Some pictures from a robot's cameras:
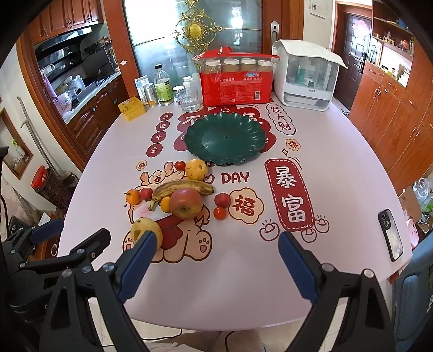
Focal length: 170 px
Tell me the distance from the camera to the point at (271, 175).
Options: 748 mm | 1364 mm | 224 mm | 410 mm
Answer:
410 mm
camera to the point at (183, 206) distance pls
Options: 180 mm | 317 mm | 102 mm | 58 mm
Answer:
317 mm
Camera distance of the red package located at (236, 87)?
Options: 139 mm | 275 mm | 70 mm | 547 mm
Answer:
547 mm
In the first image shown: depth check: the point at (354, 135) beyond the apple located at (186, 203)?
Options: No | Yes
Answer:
Yes
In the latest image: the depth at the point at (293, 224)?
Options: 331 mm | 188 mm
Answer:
331 mm
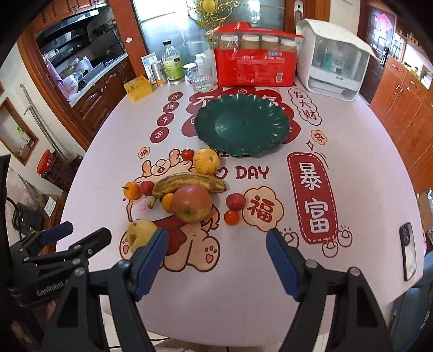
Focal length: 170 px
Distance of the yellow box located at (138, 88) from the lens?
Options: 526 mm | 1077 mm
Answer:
526 mm
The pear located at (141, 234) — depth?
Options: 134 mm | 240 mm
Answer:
240 mm
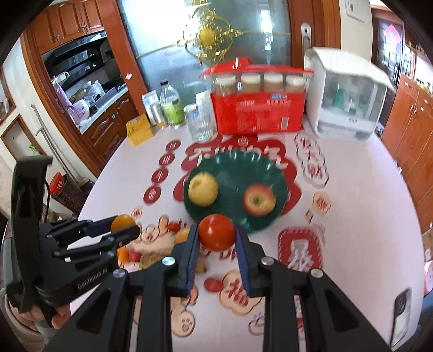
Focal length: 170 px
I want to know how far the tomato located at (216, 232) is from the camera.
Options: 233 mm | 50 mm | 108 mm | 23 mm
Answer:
108 mm
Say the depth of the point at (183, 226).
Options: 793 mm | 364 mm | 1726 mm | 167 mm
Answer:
364 mm
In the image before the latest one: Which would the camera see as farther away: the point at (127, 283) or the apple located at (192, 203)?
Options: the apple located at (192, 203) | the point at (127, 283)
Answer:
the apple located at (192, 203)
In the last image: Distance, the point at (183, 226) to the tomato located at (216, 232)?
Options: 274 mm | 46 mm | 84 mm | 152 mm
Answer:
274 mm
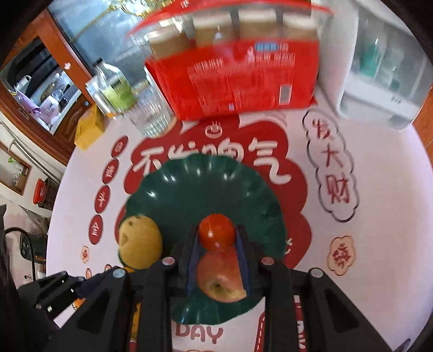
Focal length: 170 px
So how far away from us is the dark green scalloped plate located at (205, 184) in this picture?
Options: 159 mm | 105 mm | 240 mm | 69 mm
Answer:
240 mm
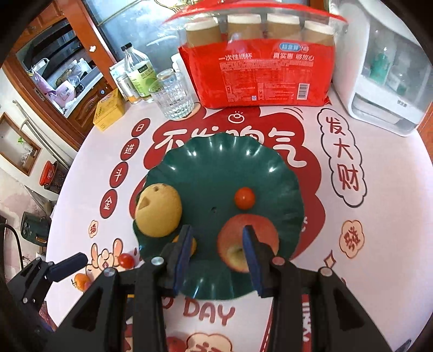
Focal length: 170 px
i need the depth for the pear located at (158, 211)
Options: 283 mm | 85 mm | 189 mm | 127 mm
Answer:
189 mm
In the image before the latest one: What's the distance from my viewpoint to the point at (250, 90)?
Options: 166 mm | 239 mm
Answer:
239 mm
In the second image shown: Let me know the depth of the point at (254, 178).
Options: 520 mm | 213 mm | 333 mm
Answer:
333 mm
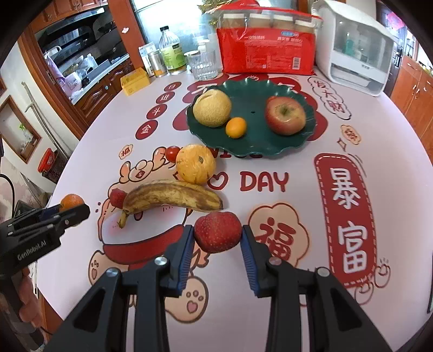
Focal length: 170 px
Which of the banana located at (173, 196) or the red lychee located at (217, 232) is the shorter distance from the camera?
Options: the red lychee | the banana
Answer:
the red lychee
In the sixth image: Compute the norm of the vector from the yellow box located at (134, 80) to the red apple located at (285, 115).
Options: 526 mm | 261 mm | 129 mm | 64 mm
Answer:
526 mm
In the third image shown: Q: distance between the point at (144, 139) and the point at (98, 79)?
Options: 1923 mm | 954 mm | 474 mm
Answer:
1923 mm
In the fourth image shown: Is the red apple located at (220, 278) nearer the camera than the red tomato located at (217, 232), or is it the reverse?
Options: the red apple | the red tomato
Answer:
the red tomato
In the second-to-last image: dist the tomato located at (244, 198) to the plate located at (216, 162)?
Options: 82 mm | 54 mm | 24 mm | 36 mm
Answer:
82 mm
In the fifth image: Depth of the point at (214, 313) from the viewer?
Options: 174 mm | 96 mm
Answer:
174 mm
